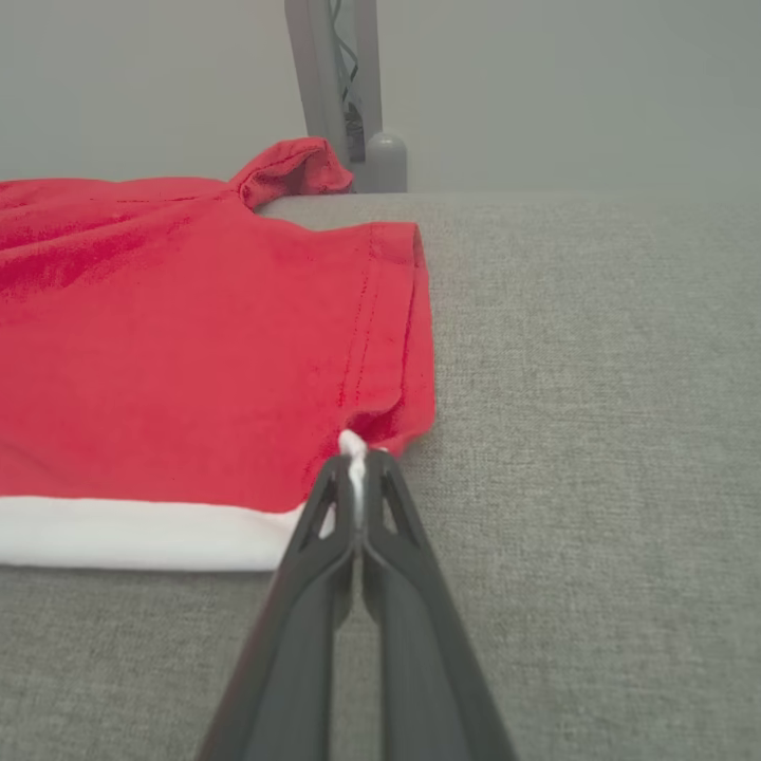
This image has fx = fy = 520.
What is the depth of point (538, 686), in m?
0.11
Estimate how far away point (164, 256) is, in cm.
20.0
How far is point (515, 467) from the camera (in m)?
0.14
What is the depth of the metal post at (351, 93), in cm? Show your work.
Physical span ≈ 7.0 cm
Edge pixels: (301, 104), (381, 88)
Apparent span = √((381 - 301)² + (104 - 88)²) = 82 px
Distance = focal length × physical span / apparent span = 520 × 7.0 / 82 = 44.4 cm
